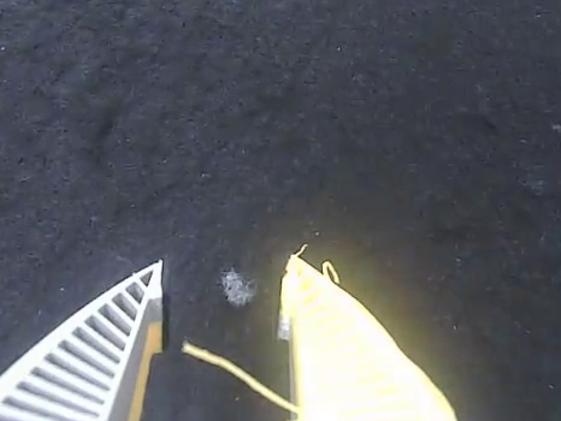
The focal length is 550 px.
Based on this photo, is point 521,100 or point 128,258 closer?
point 128,258

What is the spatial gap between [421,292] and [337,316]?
0.262 feet

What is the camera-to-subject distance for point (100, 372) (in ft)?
0.308

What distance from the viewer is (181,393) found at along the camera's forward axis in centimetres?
16.0

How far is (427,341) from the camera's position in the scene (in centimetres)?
18.2

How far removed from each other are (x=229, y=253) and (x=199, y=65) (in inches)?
3.05

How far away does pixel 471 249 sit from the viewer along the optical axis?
0.653 feet

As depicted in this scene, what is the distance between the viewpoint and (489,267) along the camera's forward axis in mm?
197

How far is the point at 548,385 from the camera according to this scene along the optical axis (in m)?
0.184

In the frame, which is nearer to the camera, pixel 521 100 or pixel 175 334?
pixel 175 334

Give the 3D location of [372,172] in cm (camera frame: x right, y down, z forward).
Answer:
(3.3, -1.4, 20.4)

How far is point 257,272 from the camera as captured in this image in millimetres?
180

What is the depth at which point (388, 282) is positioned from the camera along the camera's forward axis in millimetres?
187

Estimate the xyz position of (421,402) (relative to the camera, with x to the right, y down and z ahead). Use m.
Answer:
(0.023, 0.031, 0.092)

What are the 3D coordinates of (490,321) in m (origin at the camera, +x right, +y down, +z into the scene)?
(0.069, 0.037, 0.189)

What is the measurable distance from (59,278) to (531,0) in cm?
23.6

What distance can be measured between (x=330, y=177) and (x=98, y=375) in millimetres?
125

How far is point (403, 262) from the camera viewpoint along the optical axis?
0.629ft

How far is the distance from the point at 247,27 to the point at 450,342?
140mm

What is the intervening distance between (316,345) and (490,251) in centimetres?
11.4
